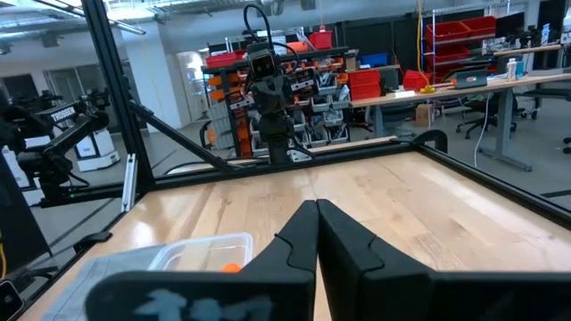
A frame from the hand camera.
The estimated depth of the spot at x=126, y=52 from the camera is 4.78 m.
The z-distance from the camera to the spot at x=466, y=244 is 0.38 m.
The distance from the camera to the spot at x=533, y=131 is 3.20 m.
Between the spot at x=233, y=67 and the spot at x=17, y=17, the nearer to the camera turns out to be the spot at x=233, y=67.
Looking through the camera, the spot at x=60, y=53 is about 4.34 m away.
